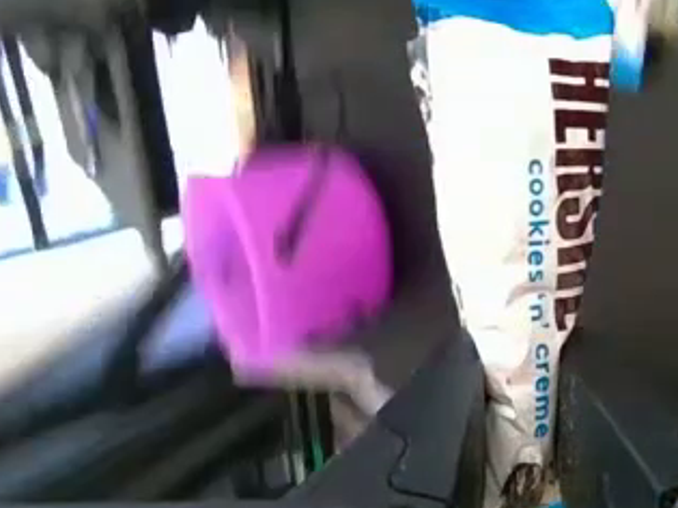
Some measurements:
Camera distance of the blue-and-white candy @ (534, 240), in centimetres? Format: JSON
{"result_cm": 7.9}
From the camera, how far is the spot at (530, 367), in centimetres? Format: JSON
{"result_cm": 8.5}
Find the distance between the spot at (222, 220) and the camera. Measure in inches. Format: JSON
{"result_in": 25.9}
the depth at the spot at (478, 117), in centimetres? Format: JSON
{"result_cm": 7.5}
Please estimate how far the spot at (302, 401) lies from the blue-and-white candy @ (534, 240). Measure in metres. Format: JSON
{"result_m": 0.821}
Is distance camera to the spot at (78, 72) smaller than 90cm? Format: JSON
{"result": false}
